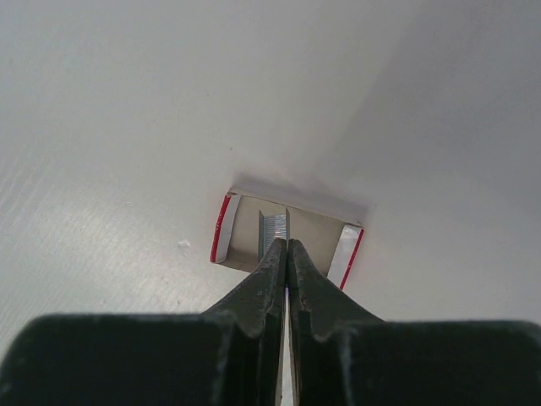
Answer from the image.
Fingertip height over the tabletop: 0.036m.
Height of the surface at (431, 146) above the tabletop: 0.000m.
